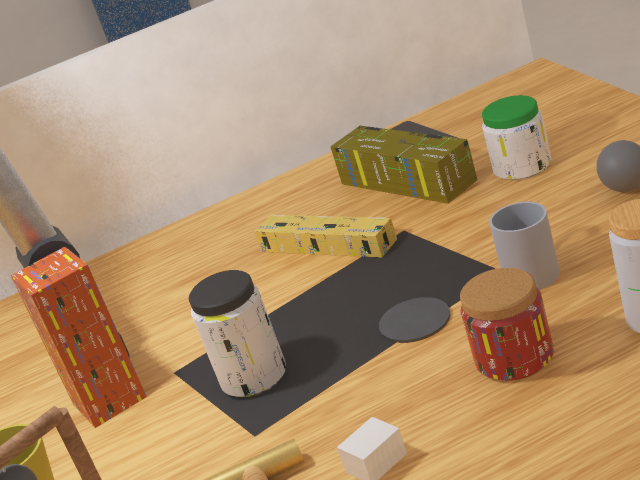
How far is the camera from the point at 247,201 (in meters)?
1.81

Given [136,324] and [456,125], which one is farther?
[456,125]

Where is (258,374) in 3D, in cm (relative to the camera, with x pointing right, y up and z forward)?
(-7.0, -15.4, 132.6)

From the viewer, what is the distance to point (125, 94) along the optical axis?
69.70 inches

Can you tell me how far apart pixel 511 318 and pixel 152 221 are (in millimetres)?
823

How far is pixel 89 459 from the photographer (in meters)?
1.11

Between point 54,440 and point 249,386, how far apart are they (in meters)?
0.25

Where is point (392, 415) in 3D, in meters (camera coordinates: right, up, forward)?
(0.077, -0.188, 1.238)

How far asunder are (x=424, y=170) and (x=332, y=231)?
0.527 ft

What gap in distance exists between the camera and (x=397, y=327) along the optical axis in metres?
1.37

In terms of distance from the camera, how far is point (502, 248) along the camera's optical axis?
53.18 inches

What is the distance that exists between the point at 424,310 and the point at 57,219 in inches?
26.89

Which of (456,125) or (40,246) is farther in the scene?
(456,125)

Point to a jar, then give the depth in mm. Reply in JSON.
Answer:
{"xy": [237, 333], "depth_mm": 1297}

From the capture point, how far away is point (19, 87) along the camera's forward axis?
1.71 metres

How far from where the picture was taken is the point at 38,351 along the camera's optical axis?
1583 millimetres

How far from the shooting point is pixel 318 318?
57.05 inches
